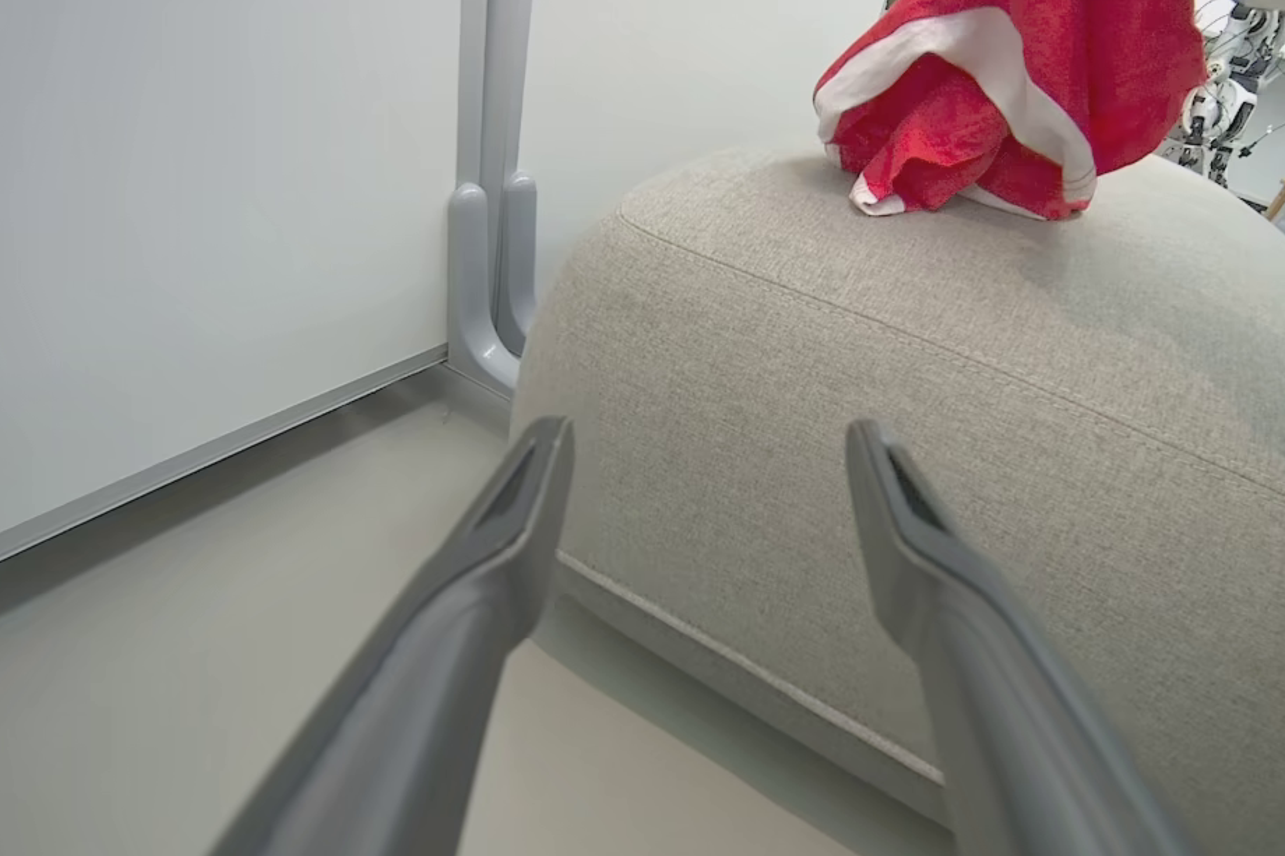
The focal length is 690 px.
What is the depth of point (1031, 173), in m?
0.378
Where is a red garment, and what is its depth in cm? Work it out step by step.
Location: (1014, 81)
Edge pixels: (827, 71), (1204, 71)
Size in the image = 1204 − 827 = 377 px
Real size ≈ 17.9 cm
Depth = focal length × real size / size in the image = 690 × 17.9 / 377 = 32.8 cm
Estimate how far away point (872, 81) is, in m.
0.354
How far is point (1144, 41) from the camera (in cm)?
31.8
